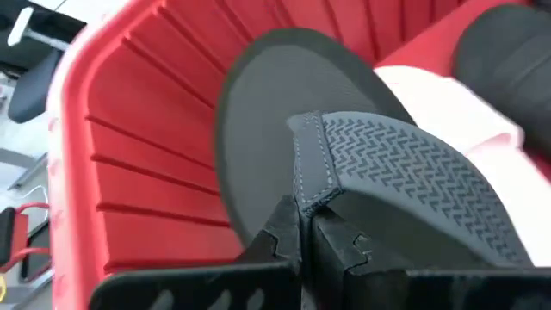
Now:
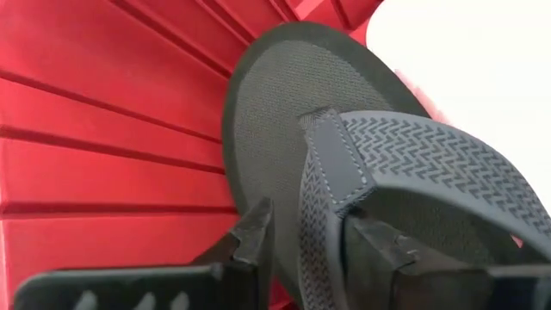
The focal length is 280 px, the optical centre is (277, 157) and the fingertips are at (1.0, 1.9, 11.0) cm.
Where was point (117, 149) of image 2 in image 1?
[144, 170]
